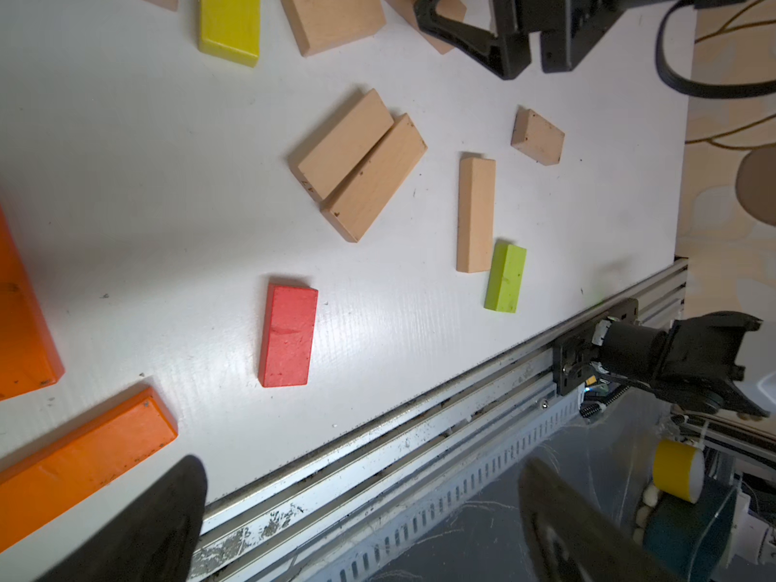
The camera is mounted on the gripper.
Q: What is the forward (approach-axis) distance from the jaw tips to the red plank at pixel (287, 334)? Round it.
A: 4 inches
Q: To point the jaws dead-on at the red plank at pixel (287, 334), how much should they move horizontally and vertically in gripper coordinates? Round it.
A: 2 inches to the left, then 1 inch down
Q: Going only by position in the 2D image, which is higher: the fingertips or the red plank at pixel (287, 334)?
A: the red plank at pixel (287, 334)
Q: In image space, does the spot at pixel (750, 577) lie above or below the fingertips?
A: below
